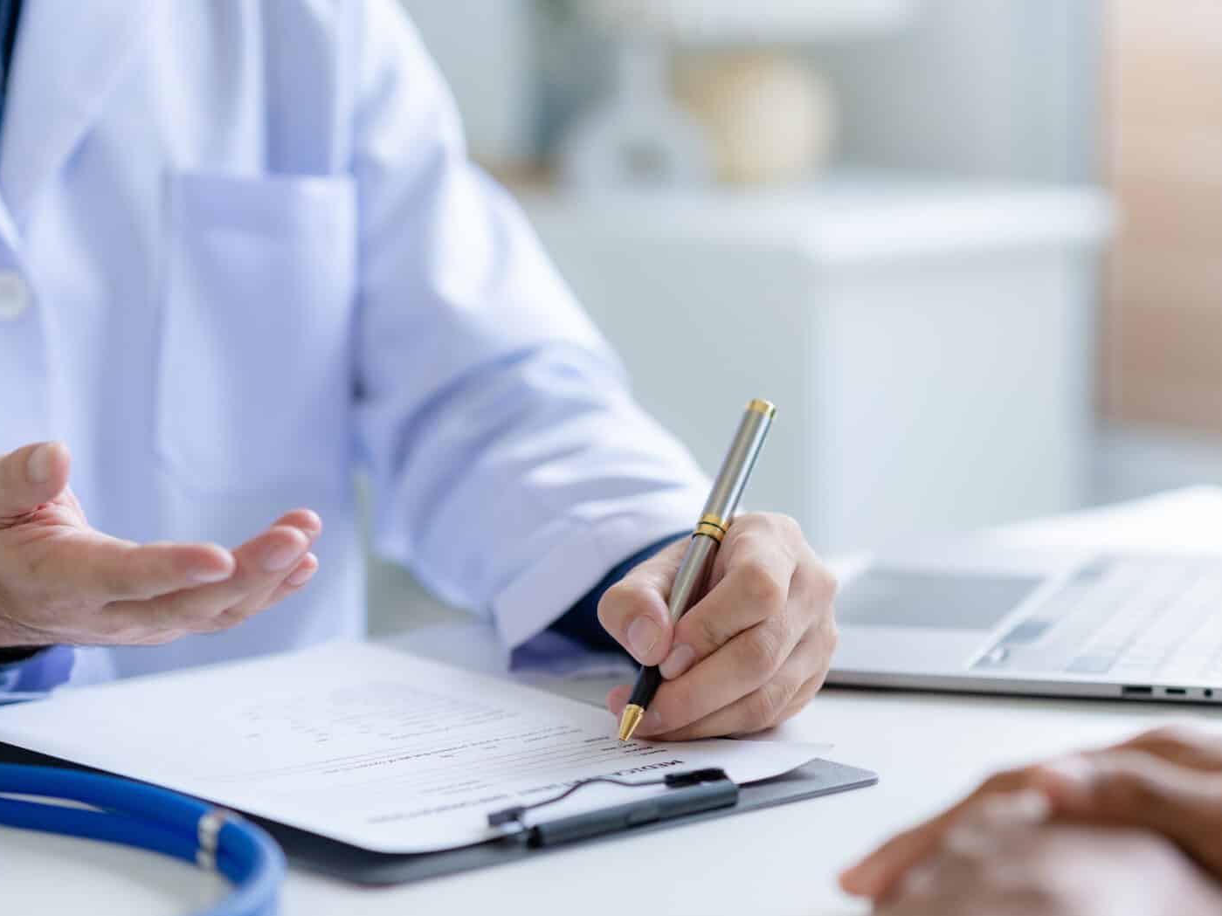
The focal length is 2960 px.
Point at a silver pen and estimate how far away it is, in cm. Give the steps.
Position in the image: (706, 545)
Endpoints: (622, 740), (766, 401)
Size in pixels = √((766 − 622)² + (740 − 401)²) = 368 px
Physical size ≈ 14.4 cm
Distance from the camera = focal length × physical size / size in pixels = 2960 × 14.4 / 368 = 115.8 cm
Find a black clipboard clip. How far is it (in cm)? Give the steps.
Position in the image: (625, 813)
Endpoints: (487, 823), (736, 786)
Size in pixels = √((736 − 487)² + (823 − 786)²) = 252 px
Physical size ≈ 8.6 cm
Distance from the camera = focal length × physical size / size in pixels = 2960 × 8.6 / 252 = 101.0 cm
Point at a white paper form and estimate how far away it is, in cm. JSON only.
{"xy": [362, 743], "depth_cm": 108.8}
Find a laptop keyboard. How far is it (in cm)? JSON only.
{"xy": [1154, 617], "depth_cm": 127.1}
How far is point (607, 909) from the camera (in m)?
0.950
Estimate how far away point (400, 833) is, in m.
0.987
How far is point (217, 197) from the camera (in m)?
1.447
